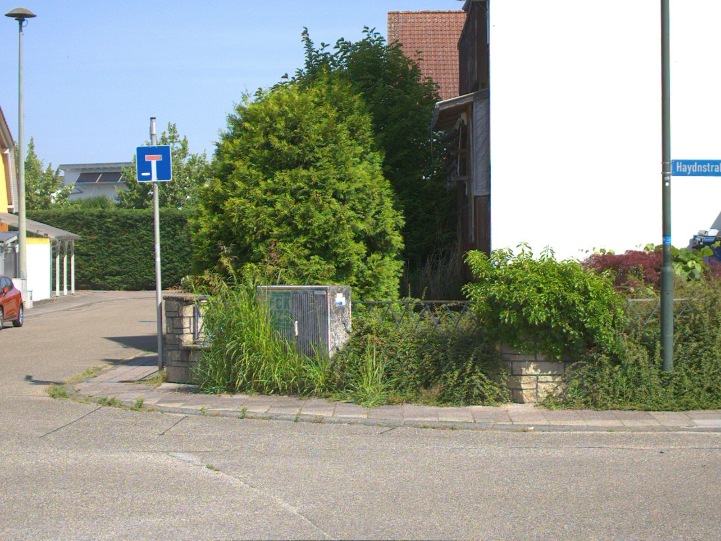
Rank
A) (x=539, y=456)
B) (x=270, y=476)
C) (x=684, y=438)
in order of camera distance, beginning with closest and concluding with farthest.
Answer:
1. (x=270, y=476)
2. (x=539, y=456)
3. (x=684, y=438)

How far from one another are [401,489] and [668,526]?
81.2 inches

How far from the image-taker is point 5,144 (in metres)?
67.0

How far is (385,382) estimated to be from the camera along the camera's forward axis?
14970mm

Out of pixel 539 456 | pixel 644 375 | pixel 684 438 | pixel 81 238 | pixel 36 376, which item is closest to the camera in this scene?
pixel 539 456

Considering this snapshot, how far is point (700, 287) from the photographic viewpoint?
1486 centimetres

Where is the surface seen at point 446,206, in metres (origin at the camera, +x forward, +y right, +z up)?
(27.08, 1.50, 1.11)

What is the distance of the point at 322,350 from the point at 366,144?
679 centimetres

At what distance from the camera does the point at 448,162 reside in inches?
1086

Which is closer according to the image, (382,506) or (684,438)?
(382,506)

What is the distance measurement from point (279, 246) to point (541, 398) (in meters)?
7.67

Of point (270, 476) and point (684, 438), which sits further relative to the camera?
point (684, 438)

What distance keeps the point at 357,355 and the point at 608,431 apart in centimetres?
350

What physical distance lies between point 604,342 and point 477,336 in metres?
1.31

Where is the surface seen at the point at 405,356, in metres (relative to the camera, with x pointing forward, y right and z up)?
(15.18, 0.44, -0.84)

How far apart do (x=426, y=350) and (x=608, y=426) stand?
2537 millimetres

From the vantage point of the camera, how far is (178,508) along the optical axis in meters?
8.94

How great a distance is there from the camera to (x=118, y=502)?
9213 mm

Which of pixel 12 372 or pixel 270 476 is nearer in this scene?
pixel 270 476

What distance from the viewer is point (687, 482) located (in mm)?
9980

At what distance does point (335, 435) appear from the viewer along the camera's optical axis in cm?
1259

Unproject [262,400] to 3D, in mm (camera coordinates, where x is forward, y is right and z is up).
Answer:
(15533, -981, -1297)

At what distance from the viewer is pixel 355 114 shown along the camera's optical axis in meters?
22.0
